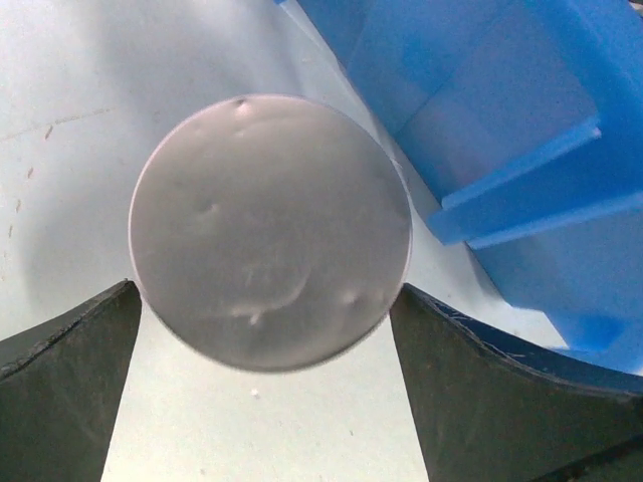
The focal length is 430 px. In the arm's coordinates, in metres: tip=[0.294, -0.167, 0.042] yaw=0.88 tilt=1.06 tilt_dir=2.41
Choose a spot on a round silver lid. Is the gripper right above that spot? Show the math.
Round silver lid: at (271, 221)
Where the gripper would land: (261, 293)
Error right in the image ~ 0.002 m
Error up in the image ~ 0.018 m
Image right, in the arm's axes = (cos(yaw), sin(yaw)) = (cos(0.88), sin(0.88)) = (0.637, 0.771)
Image up, in the arm's axes = (-sin(yaw), cos(yaw)) = (-0.771, 0.637)
Move = error right * image right + error up * image up = 0.002 * (0.637, 0.771) + 0.018 * (-0.771, 0.637) = (-0.013, 0.013) m
Goal = tip + move = (0.294, -0.167) + (-0.013, 0.013) = (0.281, -0.154) m
Length of the move = sqrt((-0.013)**2 + 0.013**2) = 0.018 m
Lined up (within 0.02 m)? 0.018 < 0.02, so yes
